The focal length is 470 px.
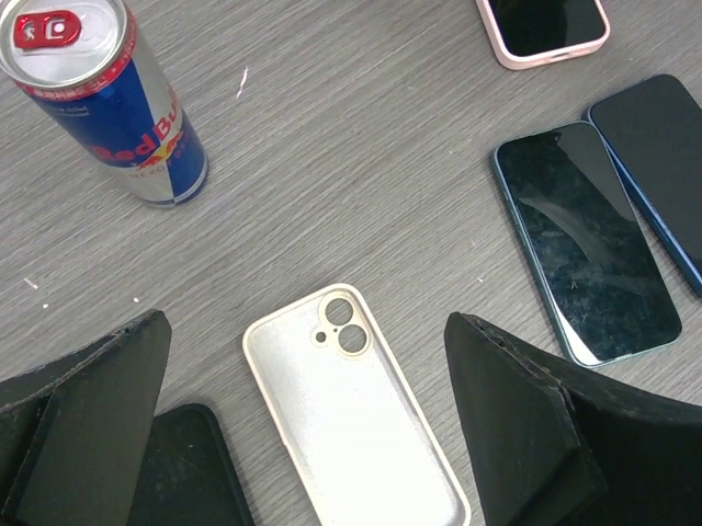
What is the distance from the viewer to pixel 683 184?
30.6 centimetres

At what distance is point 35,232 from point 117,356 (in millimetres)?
238

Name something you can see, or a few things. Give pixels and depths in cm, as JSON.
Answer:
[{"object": "empty cream case", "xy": [352, 416], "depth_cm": 27.1}, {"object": "black case", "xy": [188, 471], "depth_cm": 25.7}]

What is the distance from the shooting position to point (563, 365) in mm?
102

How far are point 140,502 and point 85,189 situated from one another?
0.193 m

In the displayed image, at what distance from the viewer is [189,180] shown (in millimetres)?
272

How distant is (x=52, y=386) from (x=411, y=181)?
0.254m

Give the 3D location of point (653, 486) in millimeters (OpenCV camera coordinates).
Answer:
(39, 29, 64)

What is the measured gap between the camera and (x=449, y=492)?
0.266 meters

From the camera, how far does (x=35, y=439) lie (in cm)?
7.3

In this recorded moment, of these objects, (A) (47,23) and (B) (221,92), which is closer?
(A) (47,23)

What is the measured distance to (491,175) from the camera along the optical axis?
12.25 inches

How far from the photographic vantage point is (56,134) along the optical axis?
0.303 meters

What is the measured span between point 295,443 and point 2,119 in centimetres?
28.7

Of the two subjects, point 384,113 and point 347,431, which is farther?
point 384,113

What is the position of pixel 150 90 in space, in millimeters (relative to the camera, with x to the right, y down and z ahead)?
(-86, -74, 199)

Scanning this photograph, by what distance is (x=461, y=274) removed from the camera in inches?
11.61

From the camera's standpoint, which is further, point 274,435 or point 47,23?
point 274,435
